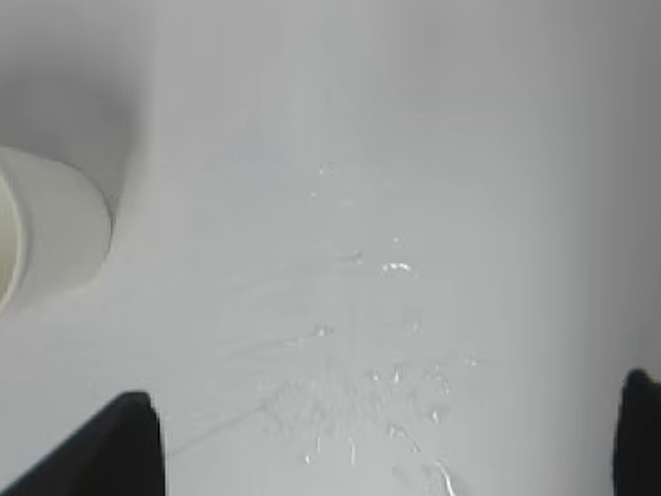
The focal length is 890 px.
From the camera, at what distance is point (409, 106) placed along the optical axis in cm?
34.8

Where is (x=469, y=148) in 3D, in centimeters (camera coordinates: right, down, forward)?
(5.4, -3.9, 34.6)

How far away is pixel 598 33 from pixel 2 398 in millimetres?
283

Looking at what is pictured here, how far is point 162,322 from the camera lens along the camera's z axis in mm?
371

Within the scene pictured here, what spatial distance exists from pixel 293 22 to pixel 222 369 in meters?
0.14

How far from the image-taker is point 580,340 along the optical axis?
13.58 inches

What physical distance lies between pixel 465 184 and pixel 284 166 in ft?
0.24

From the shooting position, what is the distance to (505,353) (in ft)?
1.15

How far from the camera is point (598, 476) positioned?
348 millimetres

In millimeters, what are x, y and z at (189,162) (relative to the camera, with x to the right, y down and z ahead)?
(-56, -34, 364)

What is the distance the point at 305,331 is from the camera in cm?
36.2

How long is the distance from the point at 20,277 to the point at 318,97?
132 millimetres

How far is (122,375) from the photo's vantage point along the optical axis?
375mm

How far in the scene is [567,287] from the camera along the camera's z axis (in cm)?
34.4

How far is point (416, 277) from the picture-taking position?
1.159ft

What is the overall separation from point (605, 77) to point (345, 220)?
0.377 feet

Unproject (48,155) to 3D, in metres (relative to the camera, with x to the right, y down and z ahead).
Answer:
(-0.114, -0.037, 0.373)

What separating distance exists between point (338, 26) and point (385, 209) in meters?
0.07
